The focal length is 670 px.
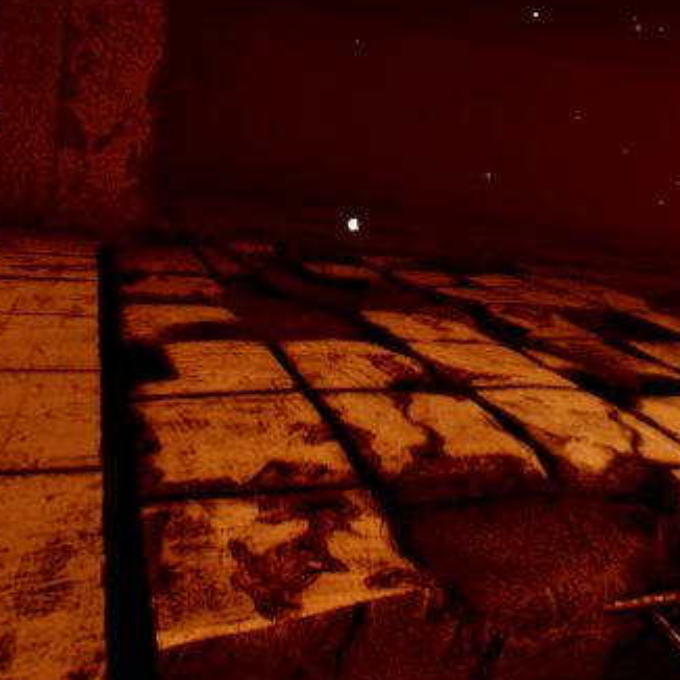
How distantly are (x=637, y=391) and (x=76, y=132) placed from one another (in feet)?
11.1

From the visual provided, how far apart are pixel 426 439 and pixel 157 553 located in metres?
0.85

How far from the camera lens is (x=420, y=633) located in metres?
1.33

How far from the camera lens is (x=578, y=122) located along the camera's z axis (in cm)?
1089

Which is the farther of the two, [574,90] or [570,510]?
[574,90]

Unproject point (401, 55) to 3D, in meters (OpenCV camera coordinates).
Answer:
(0.93, -4.31, 9.50)

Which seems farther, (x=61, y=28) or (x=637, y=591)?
(x=61, y=28)

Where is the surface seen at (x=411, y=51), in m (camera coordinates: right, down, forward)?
(1.09, -4.39, 9.53)

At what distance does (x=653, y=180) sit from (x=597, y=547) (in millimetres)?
11813

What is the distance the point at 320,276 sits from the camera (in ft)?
13.2

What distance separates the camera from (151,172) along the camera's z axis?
4.16 metres

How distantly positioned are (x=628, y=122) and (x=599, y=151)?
0.78 metres

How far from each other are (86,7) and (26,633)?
3819 mm

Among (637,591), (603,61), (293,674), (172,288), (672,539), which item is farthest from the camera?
(603,61)

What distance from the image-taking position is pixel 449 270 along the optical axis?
5354mm

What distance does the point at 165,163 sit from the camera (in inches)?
349

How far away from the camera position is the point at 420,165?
1015 centimetres

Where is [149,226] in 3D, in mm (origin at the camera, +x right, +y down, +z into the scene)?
(-1343, -817, 4611)

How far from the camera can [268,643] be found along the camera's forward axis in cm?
119

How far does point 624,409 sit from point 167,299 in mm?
2019

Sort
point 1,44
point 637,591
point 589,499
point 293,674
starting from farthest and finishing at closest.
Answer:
point 1,44 > point 589,499 > point 637,591 > point 293,674

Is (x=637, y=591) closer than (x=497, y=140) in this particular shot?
Yes

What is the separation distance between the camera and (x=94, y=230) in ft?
13.6
